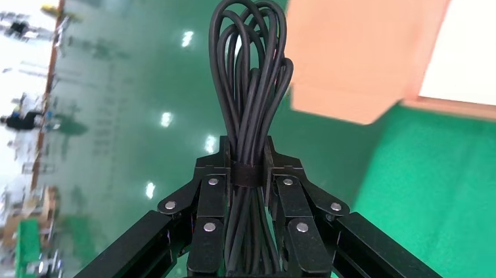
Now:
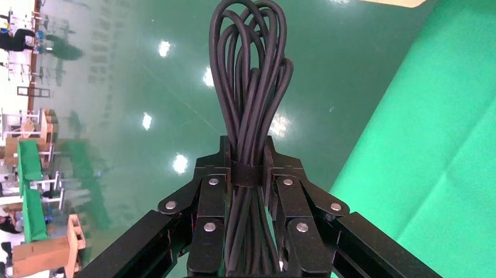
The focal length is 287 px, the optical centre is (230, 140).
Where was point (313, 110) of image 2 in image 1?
hidden
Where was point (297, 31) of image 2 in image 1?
[276, 131]
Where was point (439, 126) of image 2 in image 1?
[410, 225]
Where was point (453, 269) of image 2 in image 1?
out of view
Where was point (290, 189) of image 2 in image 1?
on the gripper
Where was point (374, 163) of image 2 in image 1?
hidden
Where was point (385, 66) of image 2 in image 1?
[355, 166]
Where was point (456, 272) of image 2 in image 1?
out of view
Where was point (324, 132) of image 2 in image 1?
hidden
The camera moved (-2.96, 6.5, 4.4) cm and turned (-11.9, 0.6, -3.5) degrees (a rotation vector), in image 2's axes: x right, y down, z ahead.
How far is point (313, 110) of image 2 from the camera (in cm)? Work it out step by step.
In image 1: hidden, so can't triangulate
Estimated depth ≈ 49.1 cm
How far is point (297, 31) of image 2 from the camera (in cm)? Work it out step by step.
In image 1: (276, 131)
Lens distortion: small
Without the rotation = (276, 131) rotated by (11.9, -0.6, 3.5) degrees = (276, 73)
Parallax in y = 73 − 31 = 42 px
Pixels from centre = 73 − 140 = -67 px
Depth = (focal length × move down − pixels from centre × move ahead) ÷ parallax = (287 × 6.5 − (-67) × 4.4) ÷ 42 = (1865.5 − (-294.8)) ÷ 42 = 2160.3 ÷ 42 = 51.4 cm
